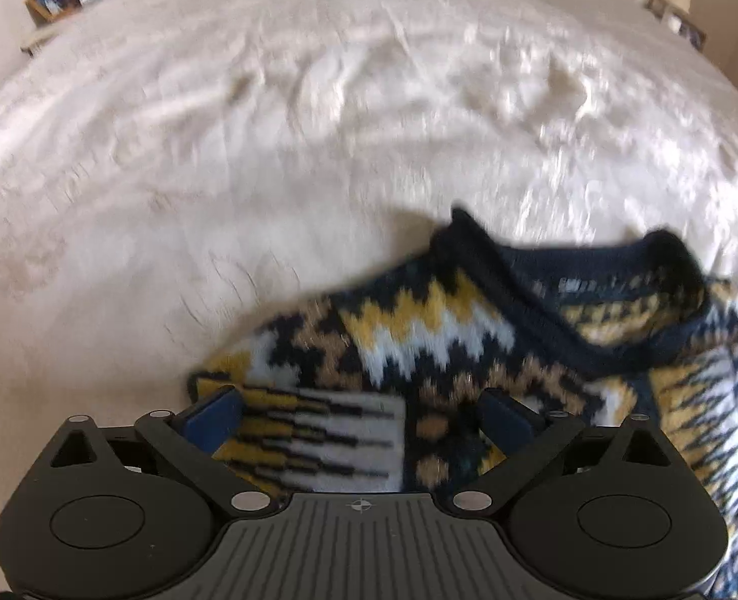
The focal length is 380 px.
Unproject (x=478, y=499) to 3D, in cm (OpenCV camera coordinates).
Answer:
(2.1, 3.7, 6.1)

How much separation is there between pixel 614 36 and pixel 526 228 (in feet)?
2.33

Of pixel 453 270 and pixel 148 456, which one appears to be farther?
pixel 453 270

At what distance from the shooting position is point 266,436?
12.7 cm

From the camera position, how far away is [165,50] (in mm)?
290

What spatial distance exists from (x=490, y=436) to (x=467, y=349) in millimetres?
44

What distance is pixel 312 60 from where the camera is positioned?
10.75 inches

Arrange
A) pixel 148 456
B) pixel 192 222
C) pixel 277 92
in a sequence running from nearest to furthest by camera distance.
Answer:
pixel 148 456, pixel 192 222, pixel 277 92

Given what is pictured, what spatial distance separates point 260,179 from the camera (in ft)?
0.64

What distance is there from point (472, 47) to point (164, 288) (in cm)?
37.6

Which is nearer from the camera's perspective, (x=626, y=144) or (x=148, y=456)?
(x=148, y=456)

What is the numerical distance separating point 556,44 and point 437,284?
0.47m

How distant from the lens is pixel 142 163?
0.20 meters

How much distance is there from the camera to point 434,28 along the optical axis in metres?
0.34

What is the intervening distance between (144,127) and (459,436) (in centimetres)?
28.1

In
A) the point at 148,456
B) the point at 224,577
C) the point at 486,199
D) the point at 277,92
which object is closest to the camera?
the point at 224,577

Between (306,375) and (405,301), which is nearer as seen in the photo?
(306,375)

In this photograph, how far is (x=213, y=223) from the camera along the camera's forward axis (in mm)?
177

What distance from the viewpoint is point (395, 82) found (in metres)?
0.27

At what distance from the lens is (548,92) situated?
0.29 meters

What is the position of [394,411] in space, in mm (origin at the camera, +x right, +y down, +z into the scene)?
(10, 42, 137)

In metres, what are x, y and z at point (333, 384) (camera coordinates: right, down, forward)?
(-0.013, 0.031, 0.138)

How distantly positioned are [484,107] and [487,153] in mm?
69
